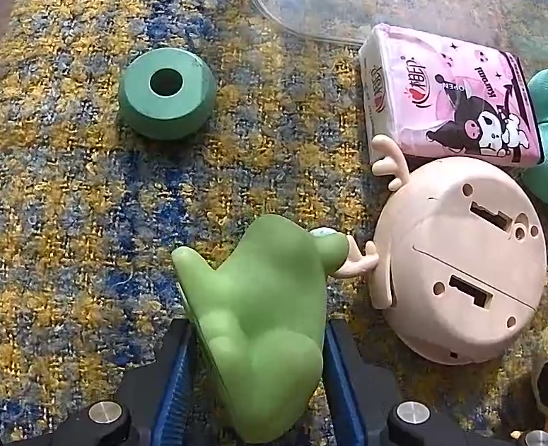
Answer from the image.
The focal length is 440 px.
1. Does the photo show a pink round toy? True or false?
True
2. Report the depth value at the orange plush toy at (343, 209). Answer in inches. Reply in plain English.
The camera can't see the orange plush toy from here.
